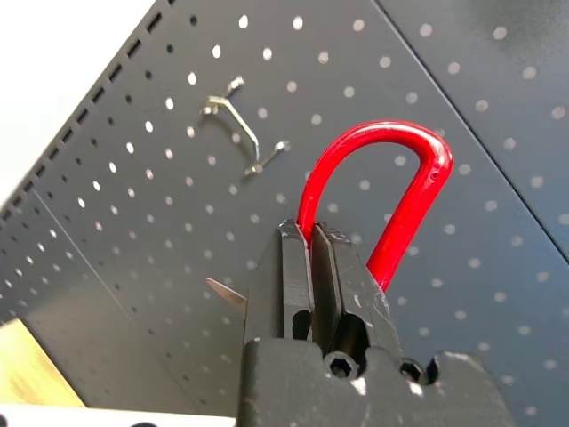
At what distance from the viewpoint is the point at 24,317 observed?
38.3 centimetres

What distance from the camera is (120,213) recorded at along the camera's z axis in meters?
0.286

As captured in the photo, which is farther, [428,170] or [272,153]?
[272,153]

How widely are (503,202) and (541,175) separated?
21 mm

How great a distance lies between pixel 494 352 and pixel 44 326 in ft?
1.375

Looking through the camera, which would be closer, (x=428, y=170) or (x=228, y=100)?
(x=428, y=170)

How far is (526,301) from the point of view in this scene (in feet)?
0.626

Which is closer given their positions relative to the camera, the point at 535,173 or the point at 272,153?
the point at 535,173

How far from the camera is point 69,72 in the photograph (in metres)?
0.274

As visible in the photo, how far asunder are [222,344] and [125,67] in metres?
0.223

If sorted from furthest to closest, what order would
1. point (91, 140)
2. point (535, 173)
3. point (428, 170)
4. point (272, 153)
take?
point (91, 140)
point (272, 153)
point (535, 173)
point (428, 170)

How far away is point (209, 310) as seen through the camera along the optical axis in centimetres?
27.9

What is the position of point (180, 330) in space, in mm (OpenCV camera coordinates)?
(-87, 96, 298)

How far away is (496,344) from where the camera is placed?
20.3cm

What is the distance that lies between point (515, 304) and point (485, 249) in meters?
0.036

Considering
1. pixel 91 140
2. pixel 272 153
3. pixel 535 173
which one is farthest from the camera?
pixel 91 140

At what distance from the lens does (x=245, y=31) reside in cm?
20.2

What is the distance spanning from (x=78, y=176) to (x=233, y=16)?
0.615 feet

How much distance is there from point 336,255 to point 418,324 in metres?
0.152

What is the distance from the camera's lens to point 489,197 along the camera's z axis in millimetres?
183

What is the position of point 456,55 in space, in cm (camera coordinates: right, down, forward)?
(8.6, -8.0, 16.8)

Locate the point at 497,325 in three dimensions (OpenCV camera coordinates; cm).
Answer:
(12.6, 6.2, 20.0)

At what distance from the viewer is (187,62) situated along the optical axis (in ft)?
0.728
